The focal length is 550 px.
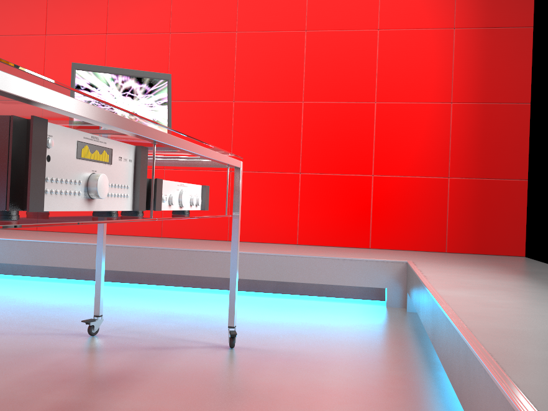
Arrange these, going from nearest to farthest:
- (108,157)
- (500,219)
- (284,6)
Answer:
(108,157), (500,219), (284,6)

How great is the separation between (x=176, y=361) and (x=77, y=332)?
0.54 meters

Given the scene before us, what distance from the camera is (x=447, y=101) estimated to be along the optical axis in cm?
369

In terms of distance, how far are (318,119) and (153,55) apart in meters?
1.32

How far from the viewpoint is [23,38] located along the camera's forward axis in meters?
4.22

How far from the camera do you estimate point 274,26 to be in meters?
3.89

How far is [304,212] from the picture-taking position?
384cm

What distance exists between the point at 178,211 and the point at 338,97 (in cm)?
239

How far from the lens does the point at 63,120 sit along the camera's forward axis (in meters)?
1.18

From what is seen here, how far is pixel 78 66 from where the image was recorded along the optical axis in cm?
186

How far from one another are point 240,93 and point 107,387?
274 cm

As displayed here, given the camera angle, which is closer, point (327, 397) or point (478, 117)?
point (327, 397)

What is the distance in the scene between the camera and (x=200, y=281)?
3345mm

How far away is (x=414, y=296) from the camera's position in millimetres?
2462

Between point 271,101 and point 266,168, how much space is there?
18.6 inches

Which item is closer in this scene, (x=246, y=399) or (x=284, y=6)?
(x=246, y=399)

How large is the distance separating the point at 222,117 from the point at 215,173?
0.40 meters

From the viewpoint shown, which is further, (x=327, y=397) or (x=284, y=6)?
(x=284, y=6)

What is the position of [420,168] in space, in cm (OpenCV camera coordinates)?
(99, -25, 371)

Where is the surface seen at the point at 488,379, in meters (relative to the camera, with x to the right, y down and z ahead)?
(0.37, 0.30, 0.97)

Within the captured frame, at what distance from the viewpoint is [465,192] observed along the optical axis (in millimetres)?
3666

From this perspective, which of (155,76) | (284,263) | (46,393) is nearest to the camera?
(46,393)

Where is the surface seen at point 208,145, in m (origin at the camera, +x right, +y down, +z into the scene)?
(-0.19, -0.17, 1.58)
